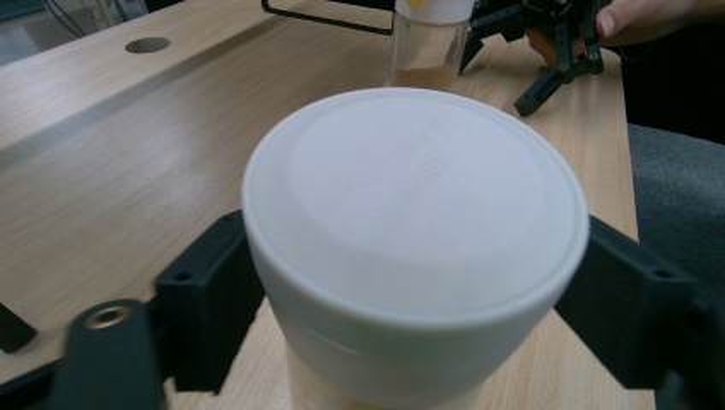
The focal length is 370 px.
Prompt: Is the spot at (106,57) less than 67 cm out from the lens? (Y/N)
Response: Y

Prompt: Is the spot at (672,190) less than 74 cm out from the lens? (Y/N)
Response: N

Prompt: Is the spot at (9,152) less than 9.5 cm out from the lens? (Y/N)
Response: N

Prompt: Is the spot at (21,158) less than 10 cm out from the lens? (Y/N)
Response: N

Prompt: Is the spot at (12,248) less than 38 cm out from the lens? (Y/N)
Response: Y

Prompt: Is the spot at (57,233) less than 7.8 cm out from the lens? (Y/N)
Response: N

